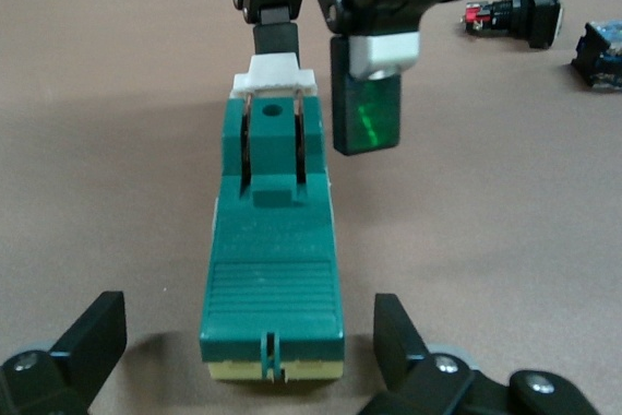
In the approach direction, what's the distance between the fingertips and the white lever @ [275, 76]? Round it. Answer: approx. 4 centimetres
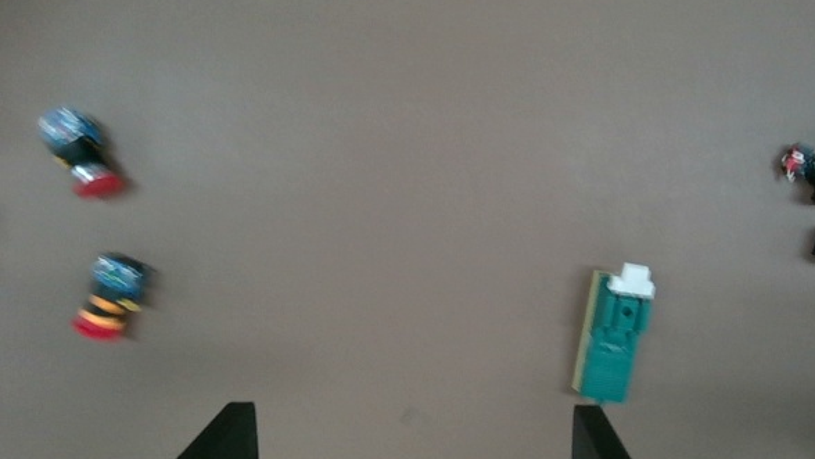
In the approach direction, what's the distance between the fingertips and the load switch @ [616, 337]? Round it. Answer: approx. 33 centimetres
